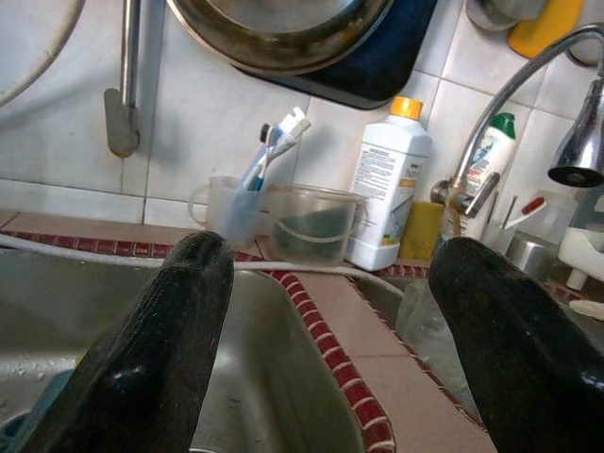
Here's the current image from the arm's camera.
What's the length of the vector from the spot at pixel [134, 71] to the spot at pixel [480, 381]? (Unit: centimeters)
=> Roughly 44.7 cm in a straight line.
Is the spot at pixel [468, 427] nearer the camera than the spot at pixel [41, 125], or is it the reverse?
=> The spot at pixel [468, 427] is nearer the lens.
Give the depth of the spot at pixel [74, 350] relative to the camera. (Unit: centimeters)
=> It's roughly 42.1 cm from the lens.
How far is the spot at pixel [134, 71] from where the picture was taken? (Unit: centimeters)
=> Roughly 41.1 cm.
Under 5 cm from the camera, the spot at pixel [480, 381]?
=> No.
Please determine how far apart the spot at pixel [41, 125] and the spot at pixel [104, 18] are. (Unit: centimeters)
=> It comes to 13.8 cm.
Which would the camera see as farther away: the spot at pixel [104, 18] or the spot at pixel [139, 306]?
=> The spot at pixel [104, 18] is more distant.
